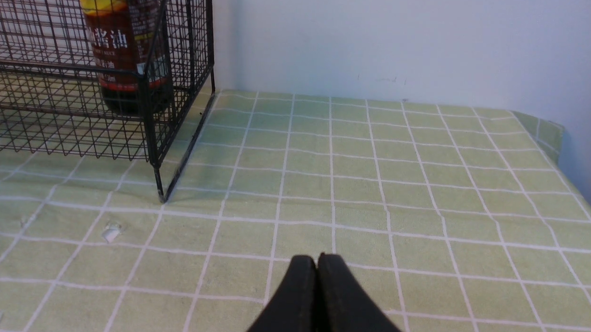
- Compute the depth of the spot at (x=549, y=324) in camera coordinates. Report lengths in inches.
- 11.7in
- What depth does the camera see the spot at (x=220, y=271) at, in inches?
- 12.8in
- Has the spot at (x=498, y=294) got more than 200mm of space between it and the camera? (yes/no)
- yes
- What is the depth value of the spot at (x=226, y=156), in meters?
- 0.456m
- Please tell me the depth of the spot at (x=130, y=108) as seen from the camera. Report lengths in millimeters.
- 423mm
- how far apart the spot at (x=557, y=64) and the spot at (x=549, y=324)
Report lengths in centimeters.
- 38.8cm
